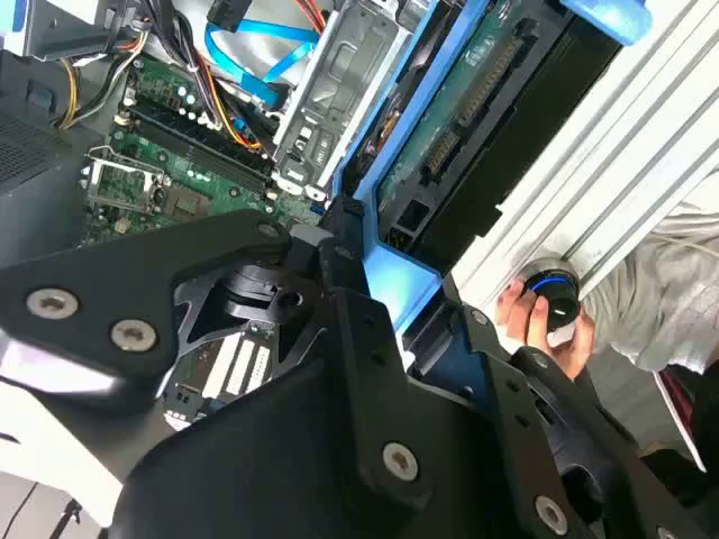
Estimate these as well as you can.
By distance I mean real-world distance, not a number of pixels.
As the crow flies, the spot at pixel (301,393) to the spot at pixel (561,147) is 443mm.
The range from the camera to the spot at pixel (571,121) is 426mm.
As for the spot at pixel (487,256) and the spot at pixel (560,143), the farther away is the spot at pixel (487,256).
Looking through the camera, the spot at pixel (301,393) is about 75mm away.
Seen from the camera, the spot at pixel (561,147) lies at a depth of 438mm.
